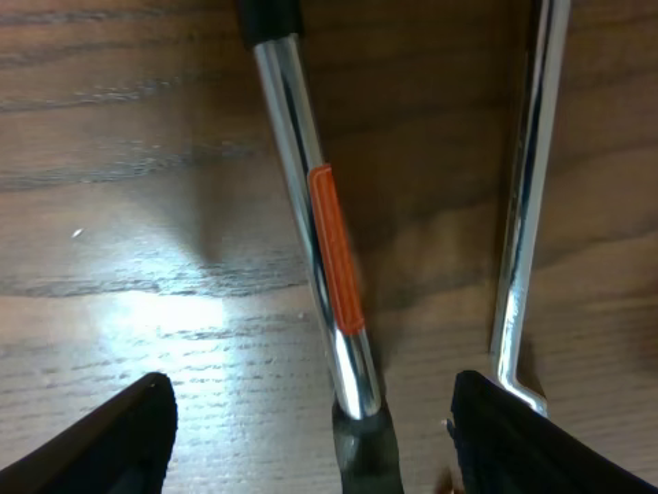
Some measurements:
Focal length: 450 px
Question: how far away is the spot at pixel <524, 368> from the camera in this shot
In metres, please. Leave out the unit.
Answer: 0.143

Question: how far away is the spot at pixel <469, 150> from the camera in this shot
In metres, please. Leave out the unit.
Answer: 0.114

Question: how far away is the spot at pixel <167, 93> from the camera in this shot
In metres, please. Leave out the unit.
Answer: 0.101

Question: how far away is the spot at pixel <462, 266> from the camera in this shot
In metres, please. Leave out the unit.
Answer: 0.126

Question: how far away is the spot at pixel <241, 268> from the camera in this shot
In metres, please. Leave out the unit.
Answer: 0.119

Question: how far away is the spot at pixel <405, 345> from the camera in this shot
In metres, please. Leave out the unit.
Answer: 0.135

